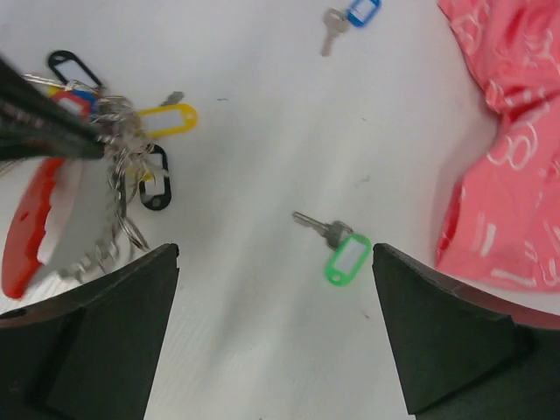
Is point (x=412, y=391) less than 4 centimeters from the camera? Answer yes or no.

No.

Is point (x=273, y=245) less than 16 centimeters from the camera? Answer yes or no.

No.

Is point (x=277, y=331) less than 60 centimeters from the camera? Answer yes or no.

Yes.

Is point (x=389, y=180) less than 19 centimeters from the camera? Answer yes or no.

No.

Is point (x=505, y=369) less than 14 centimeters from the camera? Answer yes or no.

Yes.

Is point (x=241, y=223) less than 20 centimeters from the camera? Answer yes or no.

No.

